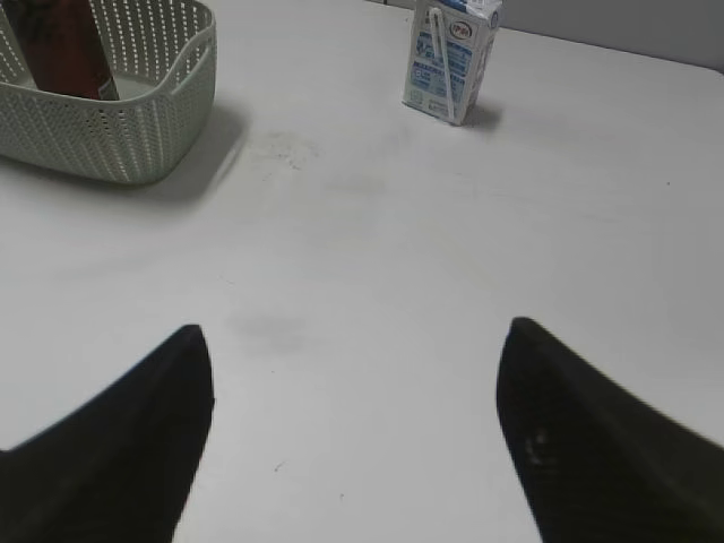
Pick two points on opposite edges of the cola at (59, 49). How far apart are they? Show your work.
Physical size ≈ 5.3 cm
Edge pixels: (24, 60), (99, 37)
Size in pixels = sqrt((99 - 24)^2 + (60 - 37)^2) = 78 px
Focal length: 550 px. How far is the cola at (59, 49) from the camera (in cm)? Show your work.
Distance from the camera = focal length * physical size / size in pixels = 550 * 5.3 / 78 = 37.4 cm
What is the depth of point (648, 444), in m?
0.075
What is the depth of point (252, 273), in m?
0.396
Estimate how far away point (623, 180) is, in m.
0.482
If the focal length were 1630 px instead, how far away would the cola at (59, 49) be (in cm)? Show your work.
Distance from the camera = focal length * physical size / size in pixels = 1630 * 5.3 / 78 = 110.8 cm
